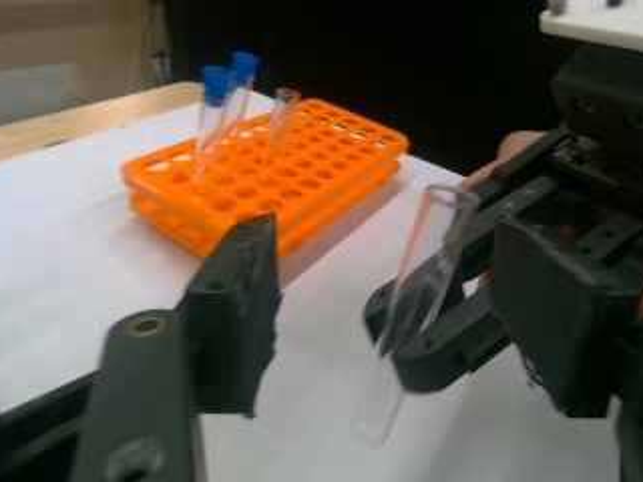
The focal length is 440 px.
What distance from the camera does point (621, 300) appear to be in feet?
0.22

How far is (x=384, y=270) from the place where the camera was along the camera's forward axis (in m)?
0.34

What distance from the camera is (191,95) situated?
60.1 cm

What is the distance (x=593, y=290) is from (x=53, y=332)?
0.27m

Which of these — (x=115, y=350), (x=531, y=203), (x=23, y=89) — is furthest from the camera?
(x=23, y=89)

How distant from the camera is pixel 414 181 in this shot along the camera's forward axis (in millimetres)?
459

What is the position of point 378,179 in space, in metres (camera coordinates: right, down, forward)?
(0.054, -0.057, 0.403)

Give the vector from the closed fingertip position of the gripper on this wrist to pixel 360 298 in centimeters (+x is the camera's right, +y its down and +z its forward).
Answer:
(1.4, 3.9, 20.2)

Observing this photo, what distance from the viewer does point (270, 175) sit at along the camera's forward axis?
332 mm

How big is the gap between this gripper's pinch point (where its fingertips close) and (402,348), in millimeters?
36

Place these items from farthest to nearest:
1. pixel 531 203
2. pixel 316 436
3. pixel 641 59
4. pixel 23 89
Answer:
pixel 23 89 > pixel 316 436 > pixel 531 203 > pixel 641 59

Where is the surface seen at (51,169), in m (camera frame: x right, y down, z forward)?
(-0.230, -0.061, 0.380)

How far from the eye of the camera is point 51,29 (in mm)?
1424

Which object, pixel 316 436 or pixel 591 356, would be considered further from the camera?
pixel 316 436

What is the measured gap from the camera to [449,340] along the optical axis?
12.5 centimetres

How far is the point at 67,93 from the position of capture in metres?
2.05

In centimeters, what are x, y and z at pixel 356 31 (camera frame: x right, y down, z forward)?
(9.2, -54.1, 111.8)

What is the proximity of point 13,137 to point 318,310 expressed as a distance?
1.231 feet

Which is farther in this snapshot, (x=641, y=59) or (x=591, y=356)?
(x=641, y=59)

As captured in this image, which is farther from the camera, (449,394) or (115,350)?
(449,394)

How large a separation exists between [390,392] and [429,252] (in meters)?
0.05

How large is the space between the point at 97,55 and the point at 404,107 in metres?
1.16

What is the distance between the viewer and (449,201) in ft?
0.38

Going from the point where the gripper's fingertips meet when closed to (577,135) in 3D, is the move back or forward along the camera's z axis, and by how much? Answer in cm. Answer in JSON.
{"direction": "forward", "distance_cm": 5.1}

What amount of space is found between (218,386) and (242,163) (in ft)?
0.92

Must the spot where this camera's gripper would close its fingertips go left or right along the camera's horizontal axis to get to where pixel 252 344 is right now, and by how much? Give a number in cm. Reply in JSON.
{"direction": "left", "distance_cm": 2.8}

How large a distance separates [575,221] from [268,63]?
1.32 meters
